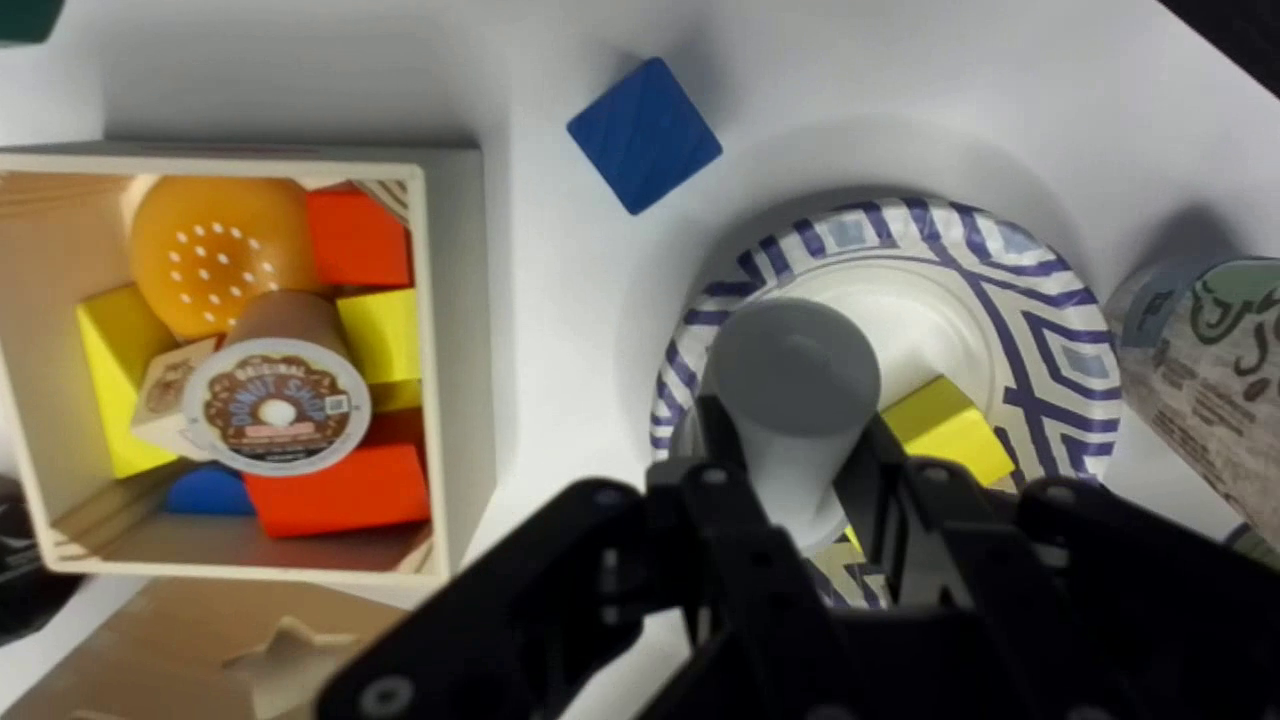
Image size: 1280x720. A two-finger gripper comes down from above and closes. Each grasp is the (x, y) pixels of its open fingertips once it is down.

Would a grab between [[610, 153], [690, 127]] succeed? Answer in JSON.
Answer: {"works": false, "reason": "too_narrow"}

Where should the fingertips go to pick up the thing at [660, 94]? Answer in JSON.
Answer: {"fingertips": [[576, 185], [720, 77]]}

